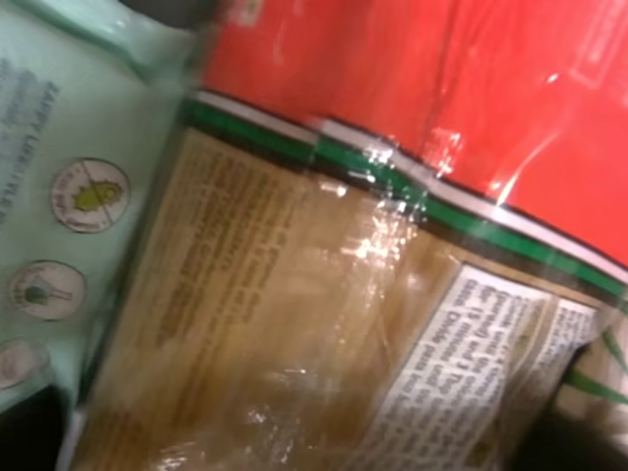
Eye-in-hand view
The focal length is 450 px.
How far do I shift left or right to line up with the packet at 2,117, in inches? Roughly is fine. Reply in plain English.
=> Centering the tool tip on the packet at 2,117 calls for a sideways translation of 2in to the left.
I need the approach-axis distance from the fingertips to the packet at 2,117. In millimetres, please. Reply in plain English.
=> The remaining forward travel before the fingers are even with the packet at 2,117 is 6mm.
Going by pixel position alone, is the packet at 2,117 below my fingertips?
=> No.
